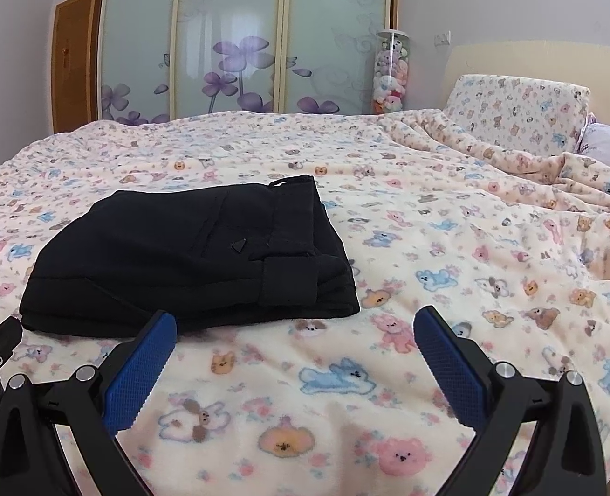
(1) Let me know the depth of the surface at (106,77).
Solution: Somewhere near 161.8 cm.
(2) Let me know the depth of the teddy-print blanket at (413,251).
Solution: Somewhere near 31.0 cm.
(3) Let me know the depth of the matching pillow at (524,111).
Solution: Somewhere near 60.3 cm.
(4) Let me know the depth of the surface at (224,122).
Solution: Somewhere near 109.2 cm.
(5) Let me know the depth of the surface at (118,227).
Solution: Somewhere near 25.4 cm.
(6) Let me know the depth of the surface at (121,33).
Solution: Somewhere near 144.6 cm.
